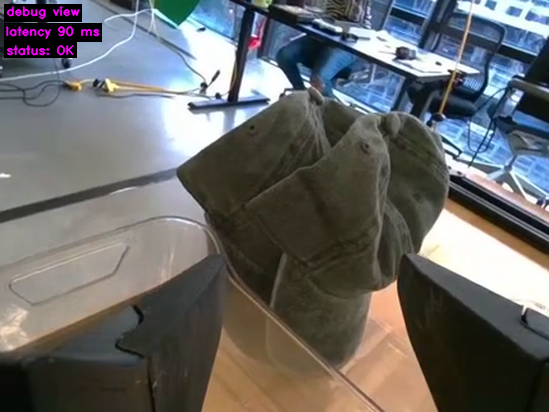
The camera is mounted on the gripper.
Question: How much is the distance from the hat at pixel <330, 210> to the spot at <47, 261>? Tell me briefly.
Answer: 0.6 feet or so.

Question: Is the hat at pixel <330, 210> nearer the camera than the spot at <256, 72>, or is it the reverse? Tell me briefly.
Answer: The hat at pixel <330, 210>, by the look of it.

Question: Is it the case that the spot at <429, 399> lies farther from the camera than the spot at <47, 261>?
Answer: yes

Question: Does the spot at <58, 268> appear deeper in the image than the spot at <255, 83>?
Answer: no

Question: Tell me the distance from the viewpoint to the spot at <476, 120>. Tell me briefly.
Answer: The depth is 10.3 feet.

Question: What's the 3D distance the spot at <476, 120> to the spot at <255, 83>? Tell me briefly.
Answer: Around 6.0 feet, point to point.

